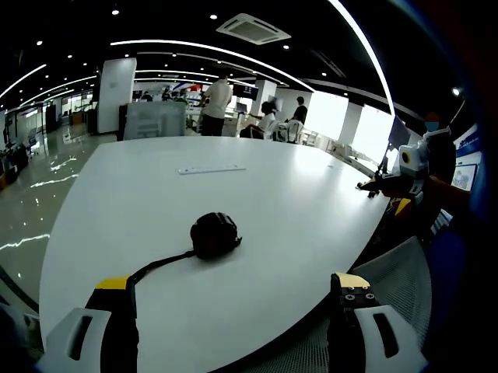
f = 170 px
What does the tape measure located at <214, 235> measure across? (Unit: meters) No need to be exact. About 0.09 meters, judging by the image.
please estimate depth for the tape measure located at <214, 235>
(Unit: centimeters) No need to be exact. About 29 centimeters from the camera.
